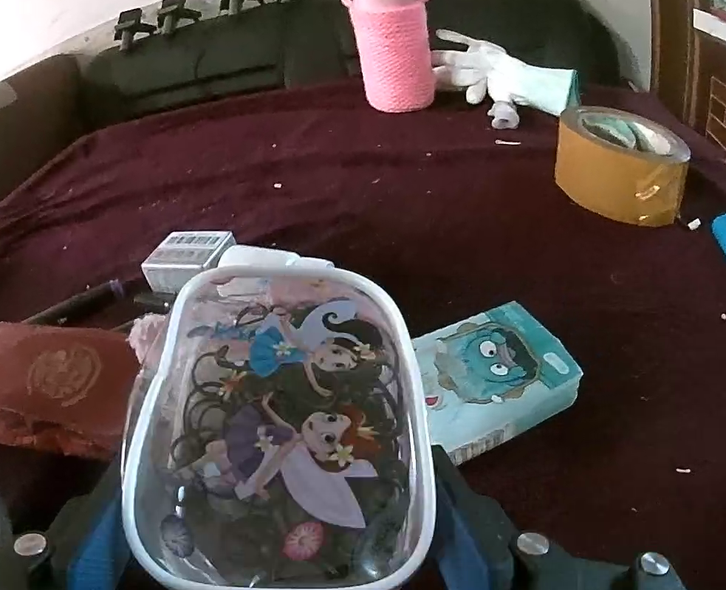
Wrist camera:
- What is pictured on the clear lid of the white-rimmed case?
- The lid shows two cartoon fairies with wings.
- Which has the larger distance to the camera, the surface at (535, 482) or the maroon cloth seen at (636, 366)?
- the maroon cloth seen at (636, 366)
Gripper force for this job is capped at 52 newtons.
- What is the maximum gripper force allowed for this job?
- 52 newtons
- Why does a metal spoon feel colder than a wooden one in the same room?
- Metal conducts heat away from your hand faster than wood does.
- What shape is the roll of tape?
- The roll of tape is a thick round ring with a hollow center.
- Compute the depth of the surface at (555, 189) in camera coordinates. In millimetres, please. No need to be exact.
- 314 millimetres
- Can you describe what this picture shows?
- A gripper is at a clear, white-rimmed case on a dark maroon cloth, with small boxes, a roll of tape, a white glove and a pink textured item around it.
